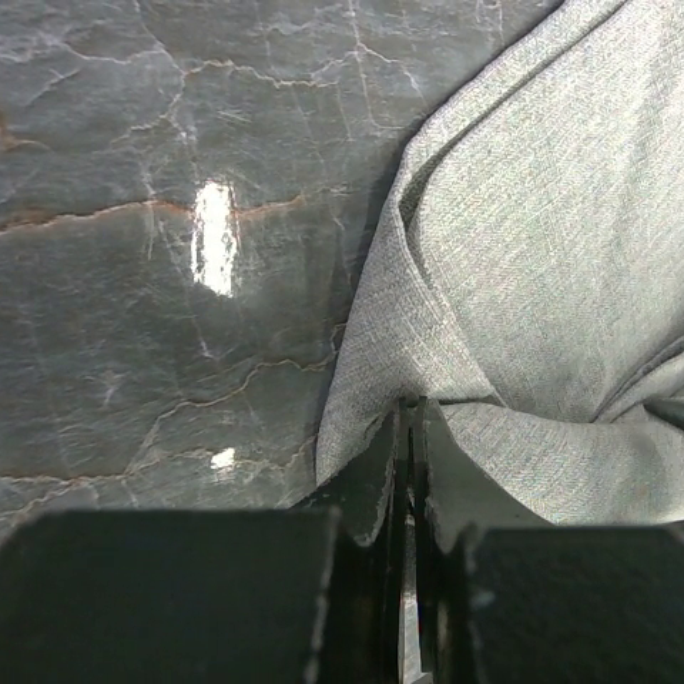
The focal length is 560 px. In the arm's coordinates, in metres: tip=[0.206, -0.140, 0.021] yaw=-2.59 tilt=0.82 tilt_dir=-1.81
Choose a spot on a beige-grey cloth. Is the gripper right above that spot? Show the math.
Beige-grey cloth: pixel (576, 252)
Where the gripper would land: (377, 393)
Gap right in the picture ≈ 0.083 m
Gap up in the picture ≈ 0.032 m
Picture right, in the arm's axes = (cos(yaw), sin(yaw)) = (cos(-2.59), sin(-2.59)) = (-0.852, -0.524)
Picture up, in the arm's axes = (-sin(yaw), cos(yaw)) = (0.524, -0.852)
Move = gap right × picture right + gap up × picture up = 0.083 × (-0.852, -0.524) + 0.032 × (0.524, -0.852) = (-0.054, -0.071) m
New position = tip + move = (0.206, -0.140) + (-0.054, -0.071) = (0.152, -0.211) m
Distance to move = √((-0.054)² + (-0.071)²) = 0.089 m
Lined up (within 0.02 m)? 0.089 ≥ 0.02, so no
